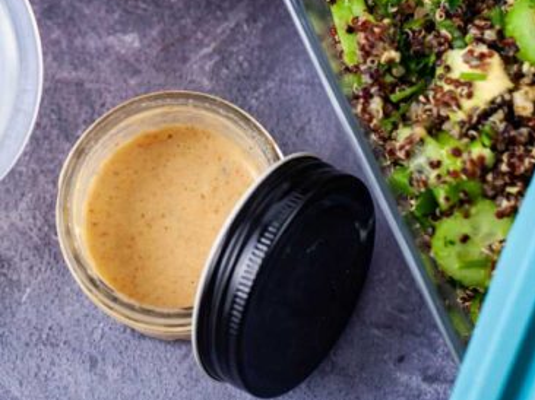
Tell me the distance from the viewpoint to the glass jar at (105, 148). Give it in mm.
601
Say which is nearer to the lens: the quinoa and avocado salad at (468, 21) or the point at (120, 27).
quinoa and avocado salad at (468, 21)
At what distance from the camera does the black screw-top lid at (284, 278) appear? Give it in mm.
562
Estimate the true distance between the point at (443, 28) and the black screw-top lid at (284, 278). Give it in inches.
3.6
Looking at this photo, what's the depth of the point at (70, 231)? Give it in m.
0.596
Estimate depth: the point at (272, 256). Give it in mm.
548
